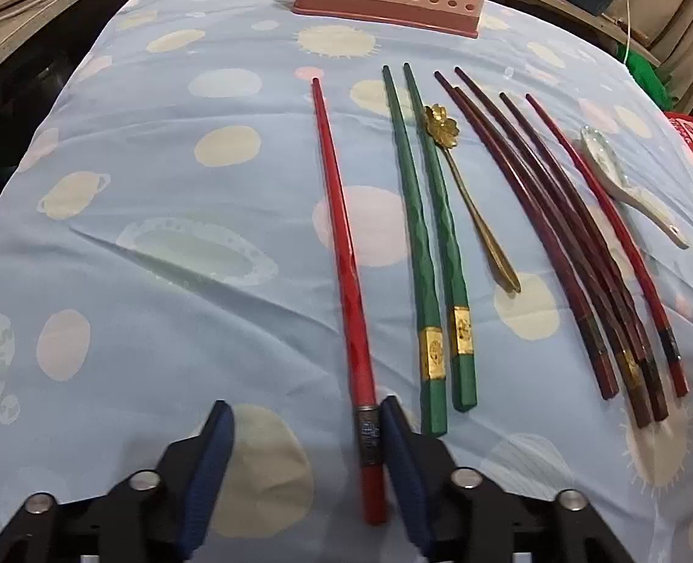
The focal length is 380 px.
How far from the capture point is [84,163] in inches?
6.74

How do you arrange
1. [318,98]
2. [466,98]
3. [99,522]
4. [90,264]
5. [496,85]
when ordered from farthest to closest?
1. [496,85]
2. [466,98]
3. [318,98]
4. [90,264]
5. [99,522]

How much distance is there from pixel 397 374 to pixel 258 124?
0.151 meters

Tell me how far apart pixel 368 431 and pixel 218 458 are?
0.051 metres

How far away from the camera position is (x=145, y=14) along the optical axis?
0.977ft

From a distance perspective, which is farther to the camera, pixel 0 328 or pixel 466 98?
pixel 466 98

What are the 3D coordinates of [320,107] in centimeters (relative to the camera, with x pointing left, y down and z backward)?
(1.3, -10.3, -20.5)

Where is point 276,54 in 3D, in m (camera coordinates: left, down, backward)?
(0.047, -0.170, -0.241)

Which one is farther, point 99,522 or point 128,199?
point 128,199

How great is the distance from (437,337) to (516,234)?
0.257 ft

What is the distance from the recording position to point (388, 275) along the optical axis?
153mm

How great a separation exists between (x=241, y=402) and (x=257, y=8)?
1.202ft

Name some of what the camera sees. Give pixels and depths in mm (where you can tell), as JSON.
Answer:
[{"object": "single red chopstick", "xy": [345, 279], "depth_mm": 148}, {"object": "pale blue cloth", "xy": [180, 292], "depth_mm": 137}, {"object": "gold spoon", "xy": [474, 206], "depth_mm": 180}, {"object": "white china spoon", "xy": [627, 188]}]

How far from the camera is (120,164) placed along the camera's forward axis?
0.171m

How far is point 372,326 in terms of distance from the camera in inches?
5.53

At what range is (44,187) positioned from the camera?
16.0 cm

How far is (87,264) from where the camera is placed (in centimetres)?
13.9

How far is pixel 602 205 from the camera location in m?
0.200
